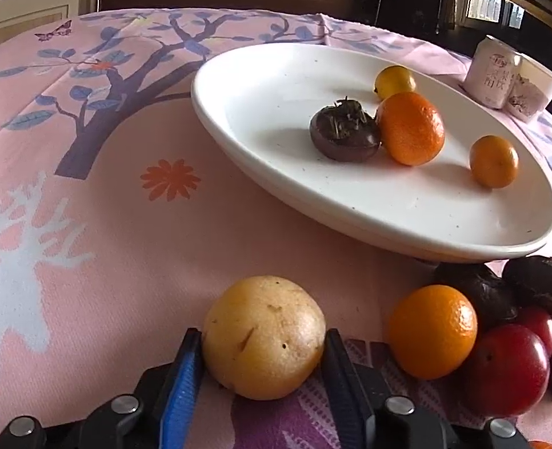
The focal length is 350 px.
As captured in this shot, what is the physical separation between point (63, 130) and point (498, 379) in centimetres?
28.0

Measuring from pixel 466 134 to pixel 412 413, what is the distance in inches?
10.61

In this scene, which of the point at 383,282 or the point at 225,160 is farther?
the point at 225,160

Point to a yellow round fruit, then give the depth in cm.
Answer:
(264, 337), 10.0 cm

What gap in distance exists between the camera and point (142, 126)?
0.709 feet

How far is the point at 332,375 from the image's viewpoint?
97mm

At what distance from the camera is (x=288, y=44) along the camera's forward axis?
11.11 inches

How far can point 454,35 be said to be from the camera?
2.057 metres

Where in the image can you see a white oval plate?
[266, 151]

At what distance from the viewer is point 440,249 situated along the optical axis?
124mm

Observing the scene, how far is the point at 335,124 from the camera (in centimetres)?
18.9

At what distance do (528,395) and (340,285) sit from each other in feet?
0.315

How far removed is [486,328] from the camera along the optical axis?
0.125 meters

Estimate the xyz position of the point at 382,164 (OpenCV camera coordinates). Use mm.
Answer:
(66, -38, 210)

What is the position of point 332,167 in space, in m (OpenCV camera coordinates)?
(0.032, -0.032, 0.198)

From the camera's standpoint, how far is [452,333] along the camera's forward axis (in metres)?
0.110

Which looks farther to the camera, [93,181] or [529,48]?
[529,48]

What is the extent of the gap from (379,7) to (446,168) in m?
0.968

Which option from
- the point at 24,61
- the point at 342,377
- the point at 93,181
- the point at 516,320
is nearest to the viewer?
the point at 342,377
